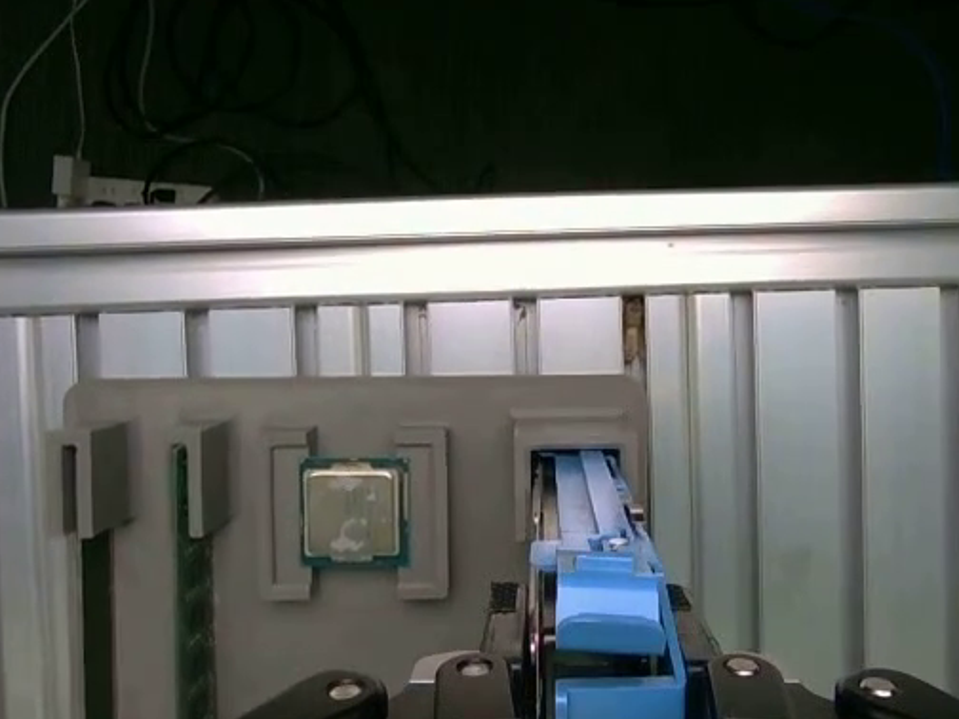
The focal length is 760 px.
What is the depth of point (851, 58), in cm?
109.7
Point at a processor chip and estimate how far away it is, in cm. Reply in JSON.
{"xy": [354, 499], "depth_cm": 25.4}
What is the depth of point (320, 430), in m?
0.262
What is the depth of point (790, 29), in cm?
109.4
